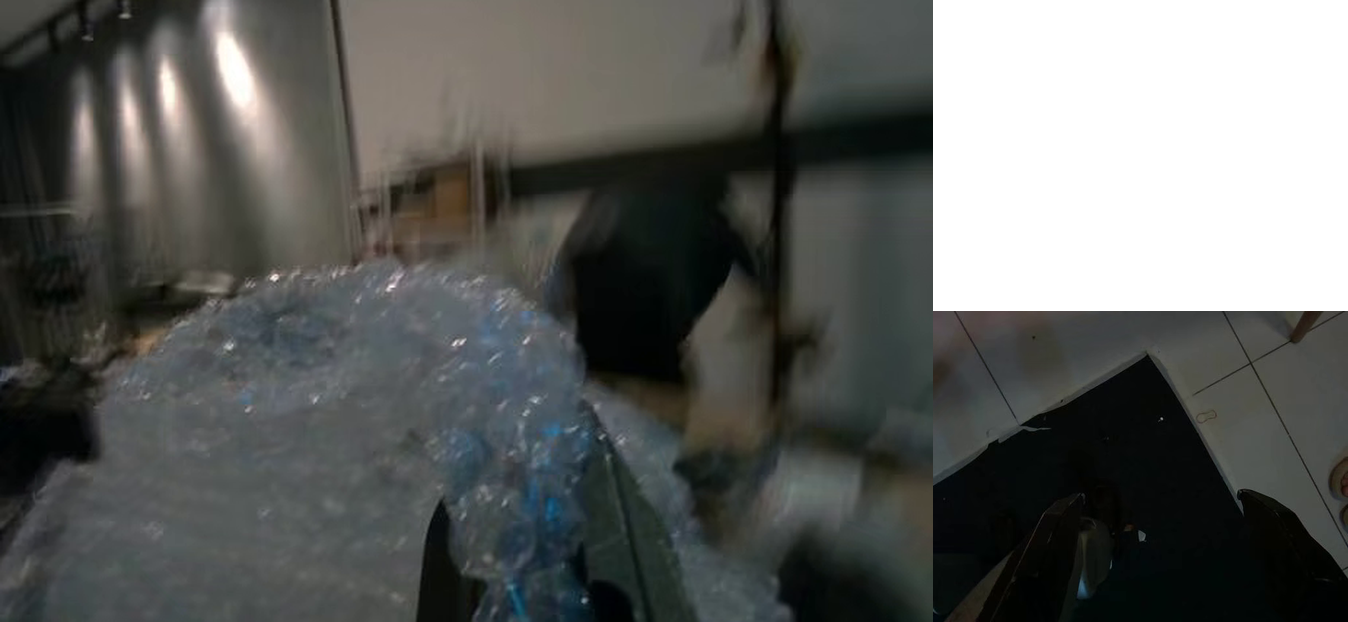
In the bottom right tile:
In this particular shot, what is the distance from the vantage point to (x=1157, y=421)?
2.013 feet

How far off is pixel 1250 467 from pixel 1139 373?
13.48 inches

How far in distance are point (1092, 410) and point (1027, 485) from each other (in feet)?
0.784

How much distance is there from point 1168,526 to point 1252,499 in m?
0.522

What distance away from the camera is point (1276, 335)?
0.616 m

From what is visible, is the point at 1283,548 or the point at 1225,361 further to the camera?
the point at 1225,361

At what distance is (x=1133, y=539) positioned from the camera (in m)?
0.608

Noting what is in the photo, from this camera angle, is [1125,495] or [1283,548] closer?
[1283,548]

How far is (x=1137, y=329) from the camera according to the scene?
2.033 feet

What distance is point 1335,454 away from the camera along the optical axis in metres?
0.609

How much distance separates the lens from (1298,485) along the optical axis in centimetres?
61.0

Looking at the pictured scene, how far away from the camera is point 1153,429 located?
614mm

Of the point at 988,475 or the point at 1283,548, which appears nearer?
the point at 1283,548

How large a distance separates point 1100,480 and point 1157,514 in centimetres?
15.9

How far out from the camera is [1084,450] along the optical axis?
2.029 feet

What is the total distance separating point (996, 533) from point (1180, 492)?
0.451 metres

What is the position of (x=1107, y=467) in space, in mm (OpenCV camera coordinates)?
(-80, 10, 615)

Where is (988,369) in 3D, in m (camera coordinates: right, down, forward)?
(-0.378, -0.233, 0.636)

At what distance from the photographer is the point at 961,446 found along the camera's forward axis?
0.628 meters

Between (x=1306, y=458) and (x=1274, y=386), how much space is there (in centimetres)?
18.8

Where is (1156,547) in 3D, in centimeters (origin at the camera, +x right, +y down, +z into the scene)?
(3.6, 19.7, 60.6)
